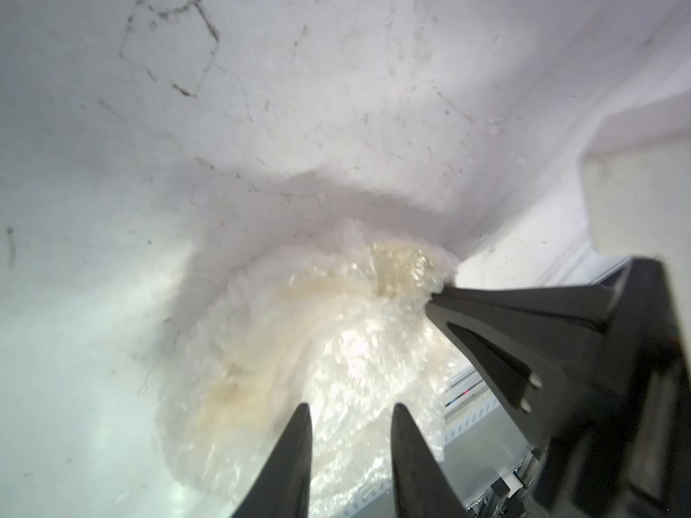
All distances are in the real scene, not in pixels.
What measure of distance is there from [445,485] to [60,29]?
0.129 m

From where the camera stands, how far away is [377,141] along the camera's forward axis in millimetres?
113

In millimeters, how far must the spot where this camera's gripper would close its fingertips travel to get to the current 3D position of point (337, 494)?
93

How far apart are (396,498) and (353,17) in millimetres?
135

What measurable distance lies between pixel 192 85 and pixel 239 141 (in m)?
0.018

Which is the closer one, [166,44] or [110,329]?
[166,44]

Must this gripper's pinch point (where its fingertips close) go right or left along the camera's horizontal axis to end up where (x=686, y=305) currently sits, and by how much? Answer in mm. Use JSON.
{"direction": "right", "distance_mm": 76}

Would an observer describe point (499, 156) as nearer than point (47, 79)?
No

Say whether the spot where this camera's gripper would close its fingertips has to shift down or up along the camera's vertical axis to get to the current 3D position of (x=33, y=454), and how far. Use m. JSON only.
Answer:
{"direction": "down", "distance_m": 0.022}

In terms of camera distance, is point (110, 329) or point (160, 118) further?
point (110, 329)

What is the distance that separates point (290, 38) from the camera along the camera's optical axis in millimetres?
86

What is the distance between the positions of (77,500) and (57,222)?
13.2cm

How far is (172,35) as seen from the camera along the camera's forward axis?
3.01 inches

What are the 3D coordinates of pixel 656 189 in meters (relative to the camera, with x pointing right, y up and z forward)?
(0.066, 0.014, 0.058)

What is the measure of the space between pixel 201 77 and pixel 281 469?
0.098 m

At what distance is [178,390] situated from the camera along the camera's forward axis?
128 millimetres

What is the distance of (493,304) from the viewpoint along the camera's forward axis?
135 millimetres

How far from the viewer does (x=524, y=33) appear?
11.7 centimetres

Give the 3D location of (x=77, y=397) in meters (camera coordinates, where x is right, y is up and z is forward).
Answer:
(-0.101, -0.049, 0.114)

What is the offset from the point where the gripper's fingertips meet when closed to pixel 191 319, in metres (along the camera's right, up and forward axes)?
(-0.065, 0.027, 0.023)

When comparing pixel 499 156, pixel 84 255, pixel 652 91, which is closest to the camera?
pixel 84 255

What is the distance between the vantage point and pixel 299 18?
0.085 m

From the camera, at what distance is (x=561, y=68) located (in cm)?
13.5

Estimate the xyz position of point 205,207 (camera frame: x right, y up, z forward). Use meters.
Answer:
(-0.047, 0.016, 0.100)

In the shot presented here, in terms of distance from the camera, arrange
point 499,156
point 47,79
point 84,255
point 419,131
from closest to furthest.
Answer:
point 47,79, point 84,255, point 419,131, point 499,156

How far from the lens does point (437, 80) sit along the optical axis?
111mm

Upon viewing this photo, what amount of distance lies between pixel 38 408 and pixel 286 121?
131 millimetres
